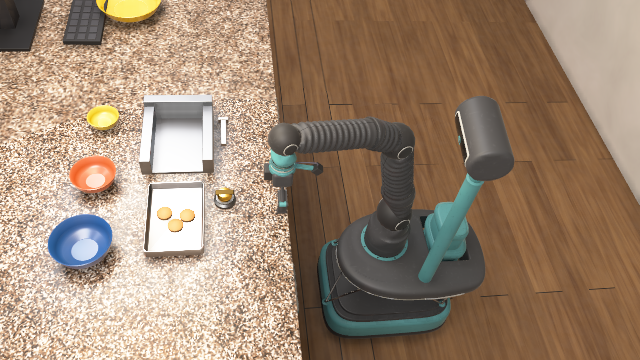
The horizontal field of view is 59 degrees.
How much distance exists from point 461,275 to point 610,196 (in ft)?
4.428

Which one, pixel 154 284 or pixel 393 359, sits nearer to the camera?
pixel 154 284

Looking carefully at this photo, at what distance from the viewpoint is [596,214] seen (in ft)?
9.290

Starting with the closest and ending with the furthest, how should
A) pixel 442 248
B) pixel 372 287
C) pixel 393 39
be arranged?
pixel 442 248 < pixel 372 287 < pixel 393 39

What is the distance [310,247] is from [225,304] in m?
1.186

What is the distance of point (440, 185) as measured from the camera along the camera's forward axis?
2.846m

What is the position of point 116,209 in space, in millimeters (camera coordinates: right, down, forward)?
(-545, 79, 1511)

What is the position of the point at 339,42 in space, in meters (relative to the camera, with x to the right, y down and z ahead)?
(0.120, -0.845, 3.467)

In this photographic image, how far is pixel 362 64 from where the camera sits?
11.029 ft

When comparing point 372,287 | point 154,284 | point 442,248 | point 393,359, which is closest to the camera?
point 154,284

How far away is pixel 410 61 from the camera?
3.423 meters

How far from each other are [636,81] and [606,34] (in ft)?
1.218

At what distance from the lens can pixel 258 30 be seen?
6.680 ft

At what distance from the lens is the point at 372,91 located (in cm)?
322.5

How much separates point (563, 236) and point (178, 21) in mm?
2010

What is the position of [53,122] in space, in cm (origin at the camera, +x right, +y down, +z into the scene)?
(-79.1, -17.1, 167.5)

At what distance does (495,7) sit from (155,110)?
2933 millimetres

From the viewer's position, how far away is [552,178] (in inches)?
116.20

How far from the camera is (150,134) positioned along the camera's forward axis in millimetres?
1605

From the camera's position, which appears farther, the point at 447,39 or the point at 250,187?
the point at 447,39

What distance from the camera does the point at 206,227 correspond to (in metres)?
1.504

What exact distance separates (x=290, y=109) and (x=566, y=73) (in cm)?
175.9

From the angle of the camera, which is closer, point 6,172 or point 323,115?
point 6,172
